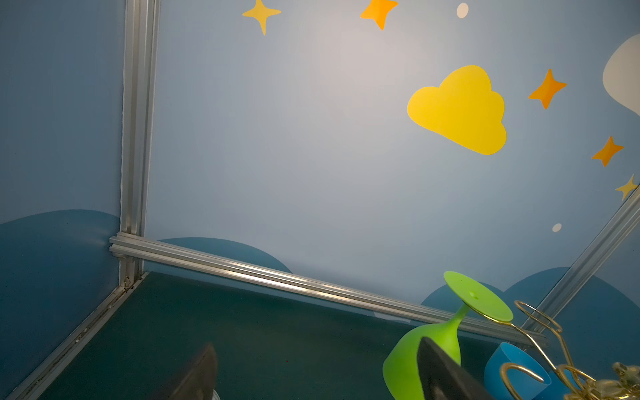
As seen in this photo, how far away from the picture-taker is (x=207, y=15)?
1.207 ft

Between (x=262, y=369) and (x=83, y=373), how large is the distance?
26.1 centimetres

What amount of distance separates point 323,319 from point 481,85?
23.15 inches

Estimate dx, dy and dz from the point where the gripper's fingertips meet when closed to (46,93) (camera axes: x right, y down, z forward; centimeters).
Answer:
(-32.7, -20.0, 18.2)

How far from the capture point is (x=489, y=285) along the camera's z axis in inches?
26.50

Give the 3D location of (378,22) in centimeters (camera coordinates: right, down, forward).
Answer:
(11.1, -32.6, 39.2)

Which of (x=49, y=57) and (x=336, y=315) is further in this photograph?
(x=336, y=315)

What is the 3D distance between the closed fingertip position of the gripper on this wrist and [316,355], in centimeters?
43.6

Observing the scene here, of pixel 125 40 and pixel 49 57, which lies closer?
pixel 49 57

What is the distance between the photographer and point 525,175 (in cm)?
53.9

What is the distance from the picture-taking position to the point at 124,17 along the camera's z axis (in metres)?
0.342

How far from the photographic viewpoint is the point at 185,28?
14.61 inches

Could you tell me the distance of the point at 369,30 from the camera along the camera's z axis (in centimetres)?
39.5

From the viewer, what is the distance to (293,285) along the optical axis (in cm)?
53.2

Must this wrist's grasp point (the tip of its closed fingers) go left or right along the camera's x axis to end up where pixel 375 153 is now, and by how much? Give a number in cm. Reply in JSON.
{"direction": "right", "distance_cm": 13.1}

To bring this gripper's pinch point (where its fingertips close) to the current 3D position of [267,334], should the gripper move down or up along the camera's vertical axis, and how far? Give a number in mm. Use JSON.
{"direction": "down", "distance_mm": 170}

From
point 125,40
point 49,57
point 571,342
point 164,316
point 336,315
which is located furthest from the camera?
point 571,342

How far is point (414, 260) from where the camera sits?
0.606 metres

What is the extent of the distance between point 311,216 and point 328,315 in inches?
9.81

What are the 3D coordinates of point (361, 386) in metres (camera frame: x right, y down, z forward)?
(0.095, 0.311, 0.457)

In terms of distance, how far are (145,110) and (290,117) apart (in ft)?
0.842

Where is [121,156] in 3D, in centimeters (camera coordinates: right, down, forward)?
(-35.6, -11.4, 41.4)

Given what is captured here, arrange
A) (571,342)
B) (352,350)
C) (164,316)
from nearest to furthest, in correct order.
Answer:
(164,316)
(352,350)
(571,342)

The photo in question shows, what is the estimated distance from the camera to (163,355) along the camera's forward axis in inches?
14.95

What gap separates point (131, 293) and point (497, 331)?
98.2 cm

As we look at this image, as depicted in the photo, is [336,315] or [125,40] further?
[336,315]

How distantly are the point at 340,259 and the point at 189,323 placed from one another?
35.3 centimetres
